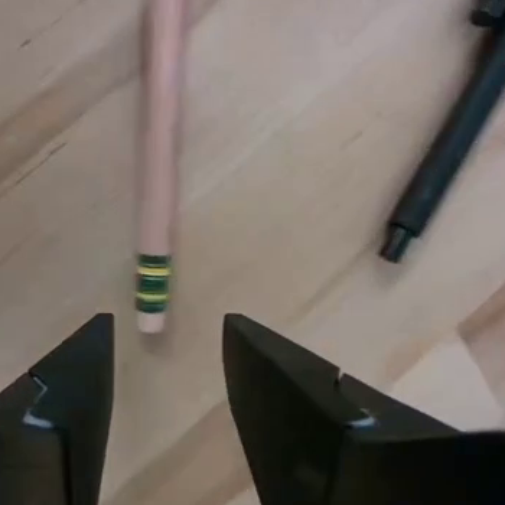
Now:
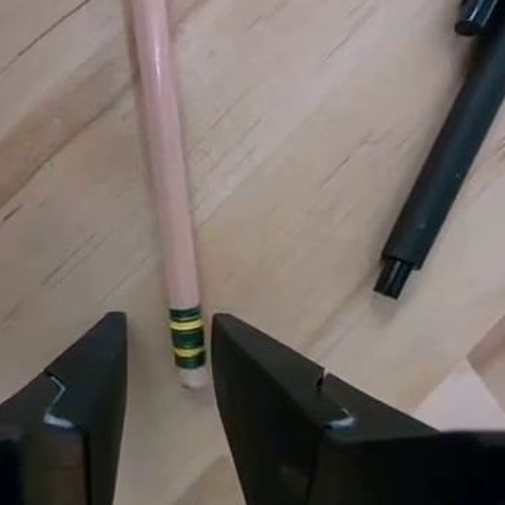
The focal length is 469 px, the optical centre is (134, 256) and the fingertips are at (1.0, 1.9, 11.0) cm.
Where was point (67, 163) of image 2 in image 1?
[107, 111]
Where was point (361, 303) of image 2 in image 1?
[364, 267]
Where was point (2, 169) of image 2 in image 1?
[52, 108]
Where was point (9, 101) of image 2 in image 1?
[62, 48]
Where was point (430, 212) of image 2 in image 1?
[435, 186]
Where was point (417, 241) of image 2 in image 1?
[421, 211]
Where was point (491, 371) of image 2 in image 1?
[478, 344]
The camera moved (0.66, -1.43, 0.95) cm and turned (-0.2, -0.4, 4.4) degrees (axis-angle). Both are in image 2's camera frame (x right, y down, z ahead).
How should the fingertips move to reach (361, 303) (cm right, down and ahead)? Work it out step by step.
In image 1: (364, 267)
Lens distortion: small
Without the rotation = (364, 267) rotated by (0.2, 0.4, -4.4) degrees = (368, 248)
Shift in y = 248 - 303 = -55 px
Pixels from centre = 248 - 256 = -8 px
Depth = (focal length * move down - pixels from centre * move ahead) / shift = (469 * (-1.43) - (-8) * 0.95) / (-55) = (-670.67 - (-7.6)) / (-55) = -663.07 / (-55) = 12.1 cm
Right of the camera = (x - centre x) * depth / focal length = (361 - 134) * 12.1 / 469 = 5.9 cm
Down from the camera = (y - centre y) * depth / focal length = (303 - 256) * 12.1 / 469 = 1.2 cm
Offset = (right, down, depth) - fingertips = (5.9, 1.2, 12.1) - (1.0, 1.9, 11.0) = (4.9, -0.7, 1.1) cm
Would closing now pinch that exact spot? maybe
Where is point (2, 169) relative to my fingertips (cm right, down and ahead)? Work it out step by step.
In image 1: (52, 108)
Lens distortion: small
Without the rotation = (52, 108) rotated by (0.2, 0.4, -4.4) degrees = (44, 113)
Shift in y = 113 - 169 = -56 px
Pixels from centre = 113 - 256 = -143 px
Depth = (focal length * move down - pixels from centre * move ahead) / shift = (469 * (-1.43) - (-143) * 0.95) / (-56) = (-670.67 - (-135.85)) / (-56) = -534.82 / (-56) = 9.6 cm
Right of the camera = (x - centre x) * depth / focal length = (2 - 134) * 9.6 / 469 = -2.7 cm
Down from the camera = (y - centre y) * depth / focal length = (169 - 256) * 9.6 / 469 = -1.8 cm
Offset = (right, down, depth) - fingertips = (-2.7, -1.8, 9.6) - (1.0, 1.9, 11.0) = (-3.7, -3.7, -1.4) cm
Would closing now pinch that exact spot? no
